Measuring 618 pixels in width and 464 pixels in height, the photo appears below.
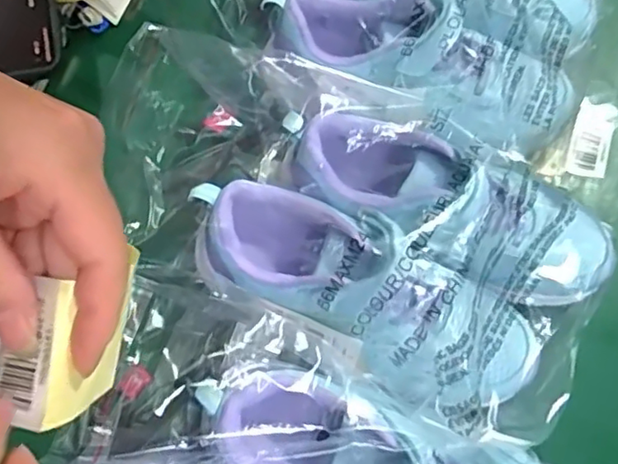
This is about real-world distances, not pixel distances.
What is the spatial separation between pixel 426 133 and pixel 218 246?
0.154 m

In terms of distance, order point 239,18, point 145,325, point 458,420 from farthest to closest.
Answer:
point 239,18, point 458,420, point 145,325

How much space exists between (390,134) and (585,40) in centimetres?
20.9

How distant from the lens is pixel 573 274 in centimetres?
40.6

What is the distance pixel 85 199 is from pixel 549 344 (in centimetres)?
31.4

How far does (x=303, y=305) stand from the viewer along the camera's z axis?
1.241 ft

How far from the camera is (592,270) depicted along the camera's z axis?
41.5 centimetres

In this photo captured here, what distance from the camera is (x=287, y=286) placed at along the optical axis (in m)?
0.375

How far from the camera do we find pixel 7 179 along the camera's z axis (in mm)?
187

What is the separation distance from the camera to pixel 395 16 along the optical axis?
448 mm

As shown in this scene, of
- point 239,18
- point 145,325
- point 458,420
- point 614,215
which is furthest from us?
point 614,215

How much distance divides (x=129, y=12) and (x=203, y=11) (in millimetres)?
112

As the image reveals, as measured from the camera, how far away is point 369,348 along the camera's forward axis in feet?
1.276

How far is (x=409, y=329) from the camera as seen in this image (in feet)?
1.258

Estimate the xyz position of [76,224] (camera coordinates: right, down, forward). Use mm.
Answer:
(-76, -3, 195)

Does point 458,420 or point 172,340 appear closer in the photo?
point 458,420

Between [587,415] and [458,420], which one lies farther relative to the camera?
[587,415]

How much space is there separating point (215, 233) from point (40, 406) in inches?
6.91

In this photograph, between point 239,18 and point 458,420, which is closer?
point 458,420

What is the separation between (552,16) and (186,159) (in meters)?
0.282

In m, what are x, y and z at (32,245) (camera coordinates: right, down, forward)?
(-0.102, 0.005, 0.221)

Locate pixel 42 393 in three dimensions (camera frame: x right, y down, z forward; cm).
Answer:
(-9.2, 5.6, 21.1)

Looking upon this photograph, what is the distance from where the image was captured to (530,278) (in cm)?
39.9
